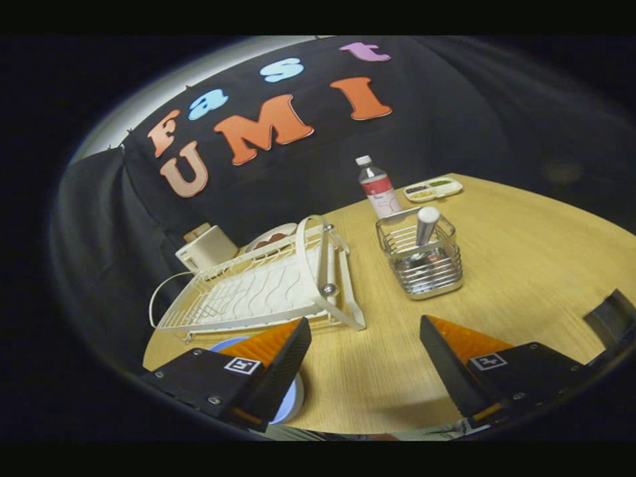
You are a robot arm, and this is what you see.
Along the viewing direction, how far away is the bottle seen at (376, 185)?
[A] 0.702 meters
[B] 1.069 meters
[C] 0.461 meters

C

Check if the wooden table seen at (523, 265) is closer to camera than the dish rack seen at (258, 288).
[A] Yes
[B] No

A

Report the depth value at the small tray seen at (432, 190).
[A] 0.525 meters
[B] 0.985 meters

A

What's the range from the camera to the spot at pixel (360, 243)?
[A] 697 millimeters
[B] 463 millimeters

B

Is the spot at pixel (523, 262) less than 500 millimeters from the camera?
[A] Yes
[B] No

A

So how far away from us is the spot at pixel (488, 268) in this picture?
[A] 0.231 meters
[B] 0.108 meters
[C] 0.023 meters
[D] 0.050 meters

A

